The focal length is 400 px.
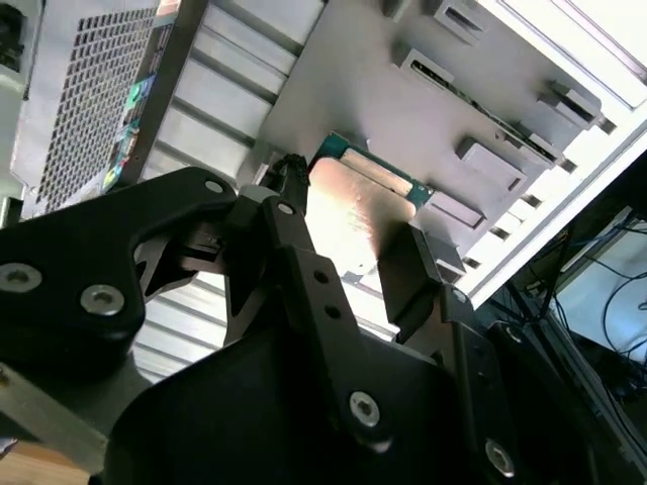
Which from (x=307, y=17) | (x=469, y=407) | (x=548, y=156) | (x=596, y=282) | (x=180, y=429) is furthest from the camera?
(x=596, y=282)

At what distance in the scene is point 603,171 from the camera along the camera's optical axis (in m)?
0.340

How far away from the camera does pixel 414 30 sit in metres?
0.274

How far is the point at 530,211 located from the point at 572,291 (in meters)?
1.180

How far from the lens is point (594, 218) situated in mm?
1259

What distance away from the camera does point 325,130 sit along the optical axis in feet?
1.024

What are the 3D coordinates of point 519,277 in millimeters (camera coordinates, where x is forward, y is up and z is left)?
(1382, -132, -683)

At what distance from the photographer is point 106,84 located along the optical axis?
20.4 centimetres

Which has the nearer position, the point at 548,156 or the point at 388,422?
the point at 388,422

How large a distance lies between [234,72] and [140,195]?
233mm

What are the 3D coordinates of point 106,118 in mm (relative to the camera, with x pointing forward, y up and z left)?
(228, 69, 124)

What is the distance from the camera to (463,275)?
341 mm

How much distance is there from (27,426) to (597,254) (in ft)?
4.878

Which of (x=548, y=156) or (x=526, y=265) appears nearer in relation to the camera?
(x=548, y=156)

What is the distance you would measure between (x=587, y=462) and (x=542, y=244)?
33.8 cm

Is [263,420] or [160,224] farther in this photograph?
[160,224]

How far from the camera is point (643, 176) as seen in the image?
1019mm

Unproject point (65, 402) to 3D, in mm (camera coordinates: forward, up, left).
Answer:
(61, -25, 40)

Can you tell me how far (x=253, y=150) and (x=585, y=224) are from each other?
4.231 ft

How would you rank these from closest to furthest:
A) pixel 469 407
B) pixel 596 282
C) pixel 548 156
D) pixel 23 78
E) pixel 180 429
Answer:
pixel 180 429 → pixel 469 407 → pixel 23 78 → pixel 548 156 → pixel 596 282

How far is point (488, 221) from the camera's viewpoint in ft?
1.175

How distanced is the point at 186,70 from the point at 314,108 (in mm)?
98

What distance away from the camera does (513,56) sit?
0.929 feet
